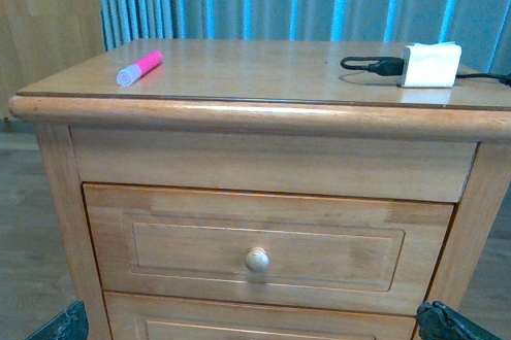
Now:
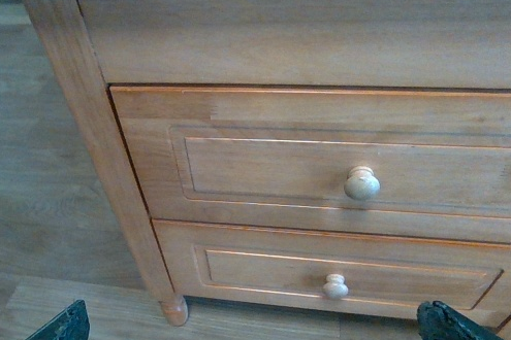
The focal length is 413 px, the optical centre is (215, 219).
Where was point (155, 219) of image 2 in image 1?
[106, 291]
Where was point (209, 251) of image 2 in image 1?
[148, 322]
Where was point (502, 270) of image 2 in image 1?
[375, 337]
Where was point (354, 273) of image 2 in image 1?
out of view
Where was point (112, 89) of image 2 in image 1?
[84, 185]
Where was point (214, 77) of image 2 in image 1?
[154, 180]
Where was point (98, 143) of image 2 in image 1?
[69, 225]
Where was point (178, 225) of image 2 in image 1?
[124, 296]
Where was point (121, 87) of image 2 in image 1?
[91, 184]
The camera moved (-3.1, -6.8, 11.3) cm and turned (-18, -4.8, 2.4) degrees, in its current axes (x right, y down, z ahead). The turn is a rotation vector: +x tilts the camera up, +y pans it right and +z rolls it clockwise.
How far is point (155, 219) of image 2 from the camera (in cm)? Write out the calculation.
Same point in image 1: (106, 291)
Lens distortion: small
With the camera's turn undone = (106, 291) rotated by (18, 4.8, -2.4) degrees = (143, 164)
Disparity in y = 164 − 219 = -55 px
Pixels from centre = 164 − 219 = -55 px
Depth = (focal length × move down − pixels from centre × move ahead) / disparity = (413 × (-6.8) − (-55) × 11.3) / (-55) = (-2808.4 − (-621.5)) / (-55) = -2186.9 / (-55) = 39.8 cm
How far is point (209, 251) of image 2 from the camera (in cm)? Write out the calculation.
Same point in image 1: (148, 322)
Lens distortion: small
With the camera's turn undone = (148, 322) rotated by (18, 4.8, -2.4) degrees = (186, 192)
Disparity in y = 192 − 251 = -59 px
Pixels from centre = 192 − 219 = -27 px
Depth = (focal length × move down − pixels from centre × move ahead) / disparity = (413 × (-6.8) − (-27) × 11.3) / (-59) = (-2808.4 − (-305.1)) / (-59) = -2503.3 / (-59) = 42.4 cm
